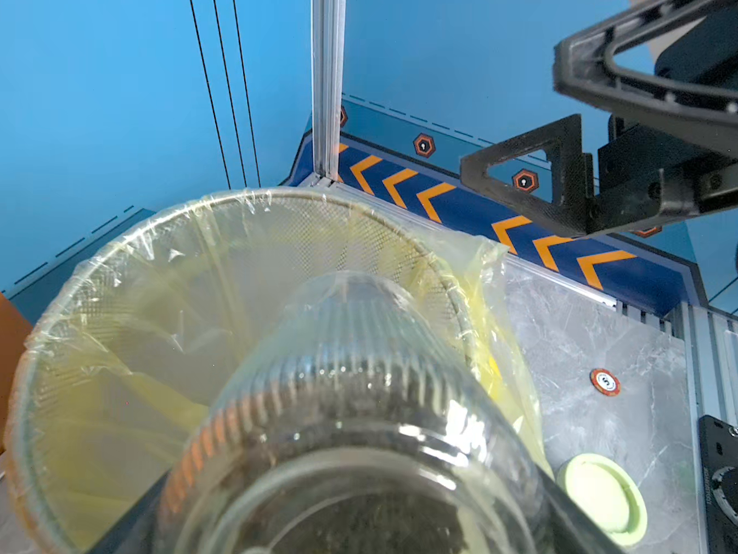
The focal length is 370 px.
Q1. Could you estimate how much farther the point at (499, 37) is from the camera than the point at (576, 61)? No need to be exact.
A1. Something like 44 cm.

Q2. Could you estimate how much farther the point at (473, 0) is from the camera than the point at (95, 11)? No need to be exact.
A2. Something like 20 cm.

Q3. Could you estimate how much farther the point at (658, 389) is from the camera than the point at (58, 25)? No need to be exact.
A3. Something like 24 cm.

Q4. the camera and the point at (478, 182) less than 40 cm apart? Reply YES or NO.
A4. YES

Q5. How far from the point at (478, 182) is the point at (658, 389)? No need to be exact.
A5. Approximately 54 cm.

